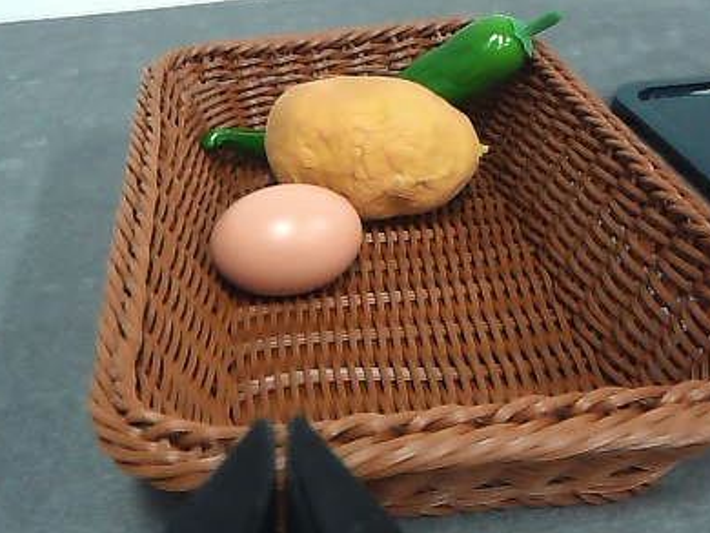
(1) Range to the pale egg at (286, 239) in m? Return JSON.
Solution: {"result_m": 0.307}
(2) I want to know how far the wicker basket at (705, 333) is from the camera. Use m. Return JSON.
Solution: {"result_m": 0.260}
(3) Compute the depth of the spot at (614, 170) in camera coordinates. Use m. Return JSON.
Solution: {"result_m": 0.319}
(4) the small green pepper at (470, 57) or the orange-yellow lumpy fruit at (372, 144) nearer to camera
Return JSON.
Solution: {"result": "orange-yellow lumpy fruit"}
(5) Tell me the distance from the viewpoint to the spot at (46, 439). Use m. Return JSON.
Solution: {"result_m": 0.282}
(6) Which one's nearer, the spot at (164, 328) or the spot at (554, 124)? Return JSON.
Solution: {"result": "spot at (164, 328)"}
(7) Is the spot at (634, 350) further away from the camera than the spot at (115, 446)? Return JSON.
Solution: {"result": true}
